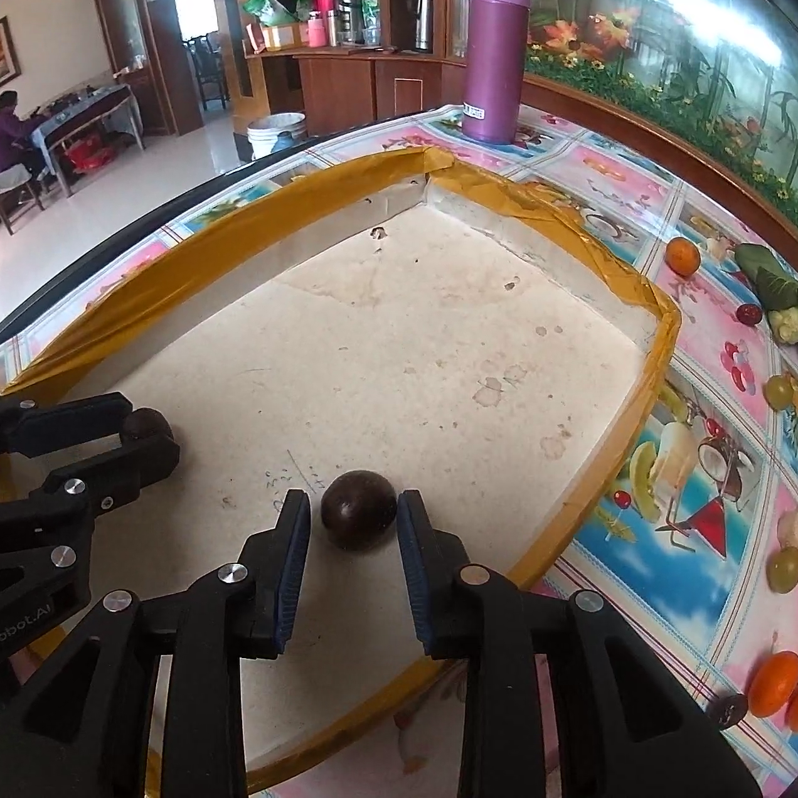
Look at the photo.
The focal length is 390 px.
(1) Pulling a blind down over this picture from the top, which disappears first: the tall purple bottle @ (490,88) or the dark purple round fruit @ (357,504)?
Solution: The tall purple bottle
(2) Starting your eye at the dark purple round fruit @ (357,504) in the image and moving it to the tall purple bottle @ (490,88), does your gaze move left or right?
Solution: Right
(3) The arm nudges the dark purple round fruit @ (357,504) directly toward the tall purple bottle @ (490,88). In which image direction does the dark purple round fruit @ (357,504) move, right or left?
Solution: Right
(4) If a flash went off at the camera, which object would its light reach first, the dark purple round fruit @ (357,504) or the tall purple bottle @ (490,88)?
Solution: The dark purple round fruit
